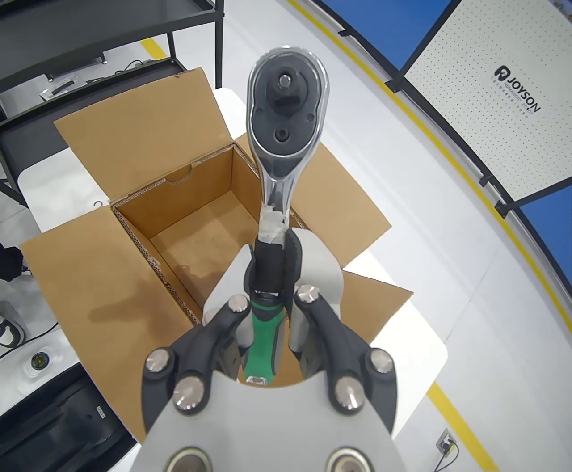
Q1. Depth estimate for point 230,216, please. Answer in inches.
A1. roughly 20.0 inches

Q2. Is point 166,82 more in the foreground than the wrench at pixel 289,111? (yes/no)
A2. no

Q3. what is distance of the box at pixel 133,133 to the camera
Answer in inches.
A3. roughly 11.9 inches

